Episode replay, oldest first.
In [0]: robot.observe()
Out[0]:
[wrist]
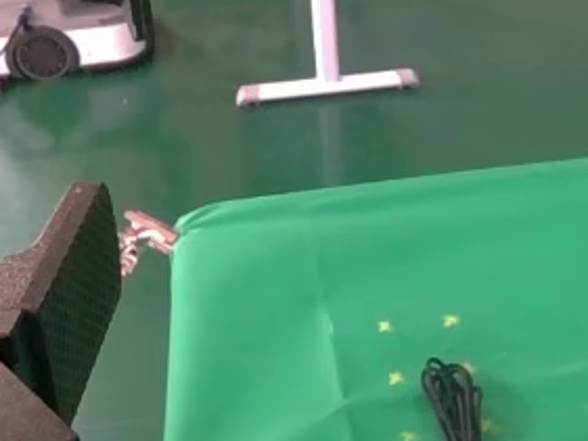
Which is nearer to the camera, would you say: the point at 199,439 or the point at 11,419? the point at 11,419
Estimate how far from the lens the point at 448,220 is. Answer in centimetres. 94.5 centimeters
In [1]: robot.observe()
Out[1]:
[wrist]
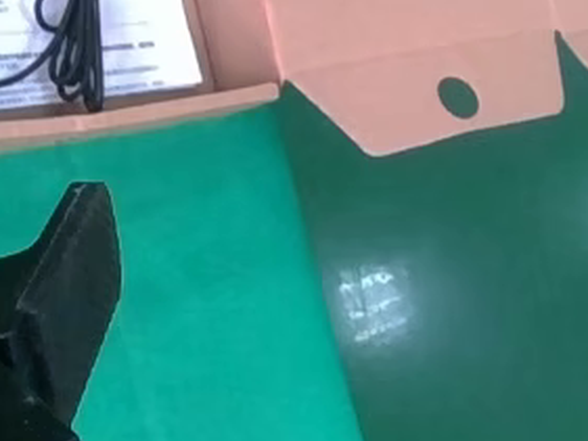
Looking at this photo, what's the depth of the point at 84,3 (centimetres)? 40.9 centimeters
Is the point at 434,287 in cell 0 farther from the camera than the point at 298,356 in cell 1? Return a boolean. true
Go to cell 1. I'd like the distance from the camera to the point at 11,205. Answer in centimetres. 38.7 centimeters
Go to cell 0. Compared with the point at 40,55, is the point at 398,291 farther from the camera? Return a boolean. false
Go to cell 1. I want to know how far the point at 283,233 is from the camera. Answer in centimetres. 46.2 centimeters
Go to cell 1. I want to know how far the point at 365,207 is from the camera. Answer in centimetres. 49.5 centimeters
